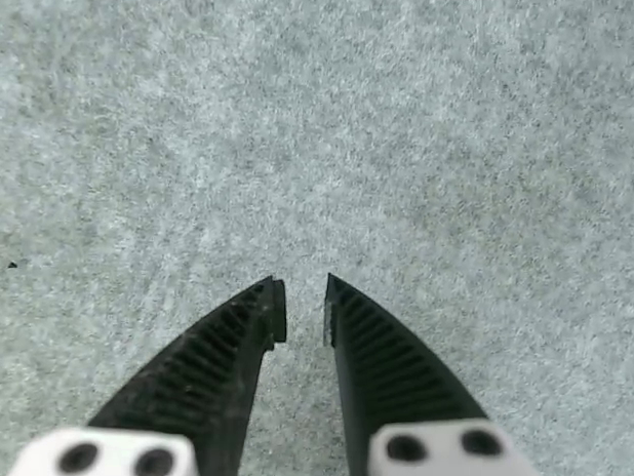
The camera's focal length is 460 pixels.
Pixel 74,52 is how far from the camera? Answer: 17.3 centimeters.
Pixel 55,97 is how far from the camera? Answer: 17.6 centimeters.
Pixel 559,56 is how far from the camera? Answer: 20.7 centimeters.
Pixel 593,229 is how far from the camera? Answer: 23.5 centimeters.
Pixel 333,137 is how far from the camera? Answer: 19.9 centimeters.
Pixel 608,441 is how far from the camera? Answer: 27.9 centimeters.
